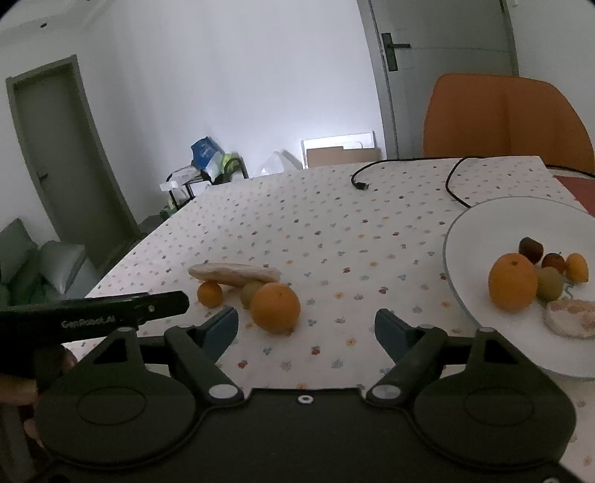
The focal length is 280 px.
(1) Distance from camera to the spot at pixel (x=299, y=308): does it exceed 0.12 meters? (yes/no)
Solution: yes
